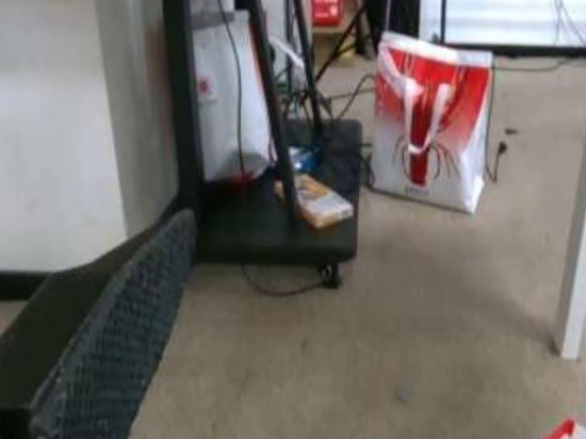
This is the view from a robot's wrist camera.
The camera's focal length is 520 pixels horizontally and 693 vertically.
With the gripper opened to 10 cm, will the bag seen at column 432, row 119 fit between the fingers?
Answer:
no
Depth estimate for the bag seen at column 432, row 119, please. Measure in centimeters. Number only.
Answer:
128.8
